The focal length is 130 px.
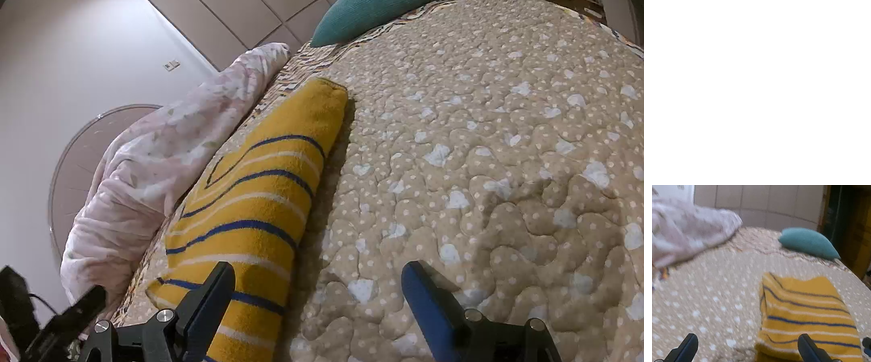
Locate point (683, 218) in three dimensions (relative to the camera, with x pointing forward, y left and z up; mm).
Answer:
(464, 322, 257)

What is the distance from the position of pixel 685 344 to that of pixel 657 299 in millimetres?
268

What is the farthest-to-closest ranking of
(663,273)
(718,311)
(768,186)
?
(768,186) → (663,273) → (718,311)

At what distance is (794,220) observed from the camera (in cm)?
205.8

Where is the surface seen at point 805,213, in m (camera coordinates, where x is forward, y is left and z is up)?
(1.988, -0.748, 1.027)

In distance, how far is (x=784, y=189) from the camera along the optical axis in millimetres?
1823

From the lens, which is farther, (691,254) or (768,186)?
(768,186)

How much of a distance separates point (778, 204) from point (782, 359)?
2211 millimetres

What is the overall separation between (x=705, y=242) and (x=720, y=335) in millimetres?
509

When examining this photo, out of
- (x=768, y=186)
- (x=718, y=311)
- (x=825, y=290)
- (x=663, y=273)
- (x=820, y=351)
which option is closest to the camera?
(x=820, y=351)

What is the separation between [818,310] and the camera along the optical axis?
232mm

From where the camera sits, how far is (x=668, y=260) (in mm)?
413

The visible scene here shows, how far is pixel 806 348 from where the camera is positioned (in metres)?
0.086

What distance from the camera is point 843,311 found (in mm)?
236

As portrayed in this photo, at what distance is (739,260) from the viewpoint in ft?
1.771

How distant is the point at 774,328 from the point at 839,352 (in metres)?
0.121

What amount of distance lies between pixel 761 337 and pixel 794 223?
220.9cm

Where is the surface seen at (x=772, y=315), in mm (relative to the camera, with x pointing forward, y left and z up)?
(209, -19, -68)

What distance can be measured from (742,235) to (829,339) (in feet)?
3.358

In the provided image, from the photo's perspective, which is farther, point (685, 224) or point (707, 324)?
point (685, 224)

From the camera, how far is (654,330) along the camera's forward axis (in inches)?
6.83

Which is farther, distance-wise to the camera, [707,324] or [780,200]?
[780,200]

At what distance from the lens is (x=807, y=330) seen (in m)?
0.194
